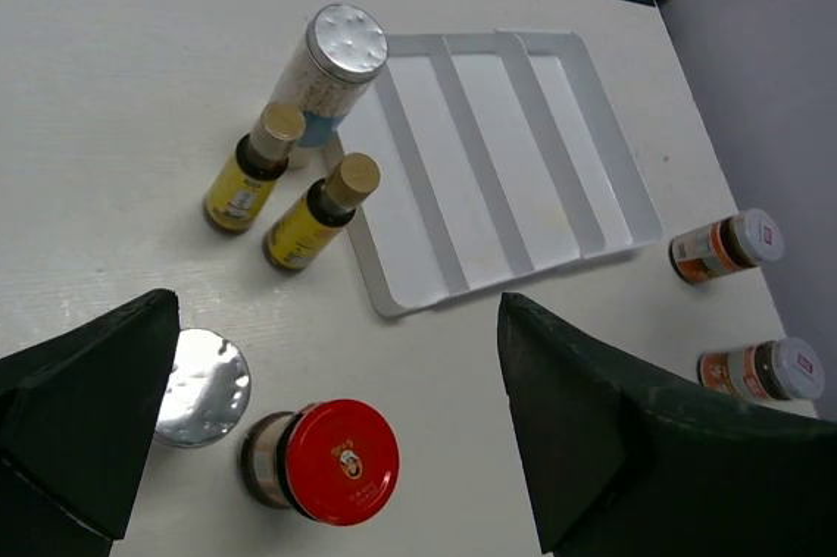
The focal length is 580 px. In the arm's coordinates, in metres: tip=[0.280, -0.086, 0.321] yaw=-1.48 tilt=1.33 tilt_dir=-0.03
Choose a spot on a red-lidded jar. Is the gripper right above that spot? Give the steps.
Red-lidded jar: pixel (322, 460)
Spot straight below the gripper: (207, 393)
Error right in the image ≈ 0.068 m
Error up in the image ≈ -0.028 m
Image right, in the arm's axes = (cos(yaw), sin(yaw)) = (cos(-1.48), sin(-1.48)) = (0.091, -0.996)
Image up, in the arm's axes = (-sin(yaw), cos(yaw)) = (0.996, 0.091)
Move = error right × image right + error up × image up = 0.068 × (0.091, -0.996) + (-0.028) × (0.996, 0.091) = (-0.022, -0.070) m
Goal = tip + move = (0.280, -0.086) + (-0.022, -0.070) = (0.258, -0.156) m
Distance to move = √((-0.022)² + (-0.070)²) = 0.073 m
Lined up (within 0.02 m)? 0.073 ≥ 0.02, so no
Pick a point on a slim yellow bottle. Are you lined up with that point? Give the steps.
Slim yellow bottle: pixel (240, 190)
Spot straight below the gripper: (207, 393)
Error right in the image ≈ 0.020 m
Error up in the image ≈ 0.148 m
Image right, in the arm's axes = (cos(yaw), sin(yaw)) = (cos(-1.48), sin(-1.48)) = (0.091, -0.996)
Image up, in the arm's axes = (-sin(yaw), cos(yaw)) = (0.996, 0.091)
Move = error right × image right + error up × image up = 0.020 × (0.091, -0.996) + 0.148 × (0.996, 0.091) = (0.149, -0.006) m
Goal = tip + move = (0.280, -0.086) + (0.149, -0.006) = (0.429, -0.092) m
Distance to move = √(0.149² + (-0.006)²) = 0.149 m
Lined up (within 0.02 m)? 0.149 ≥ 0.02, so no
